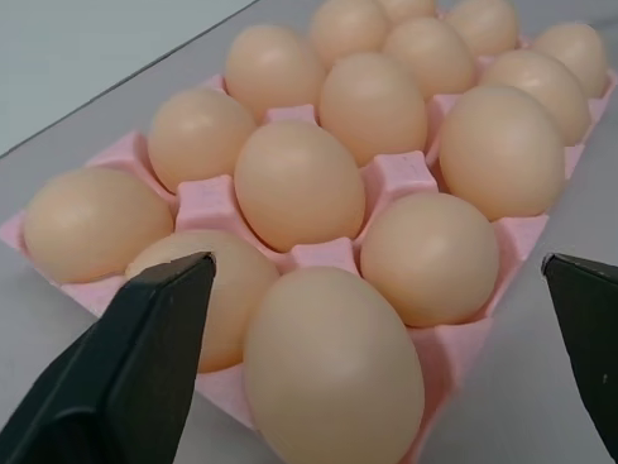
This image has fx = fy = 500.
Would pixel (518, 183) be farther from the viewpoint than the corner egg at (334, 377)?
yep
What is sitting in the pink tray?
eggs
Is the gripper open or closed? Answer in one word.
Open
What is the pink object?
an egg carton
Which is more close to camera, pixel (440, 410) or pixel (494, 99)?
pixel (440, 410)
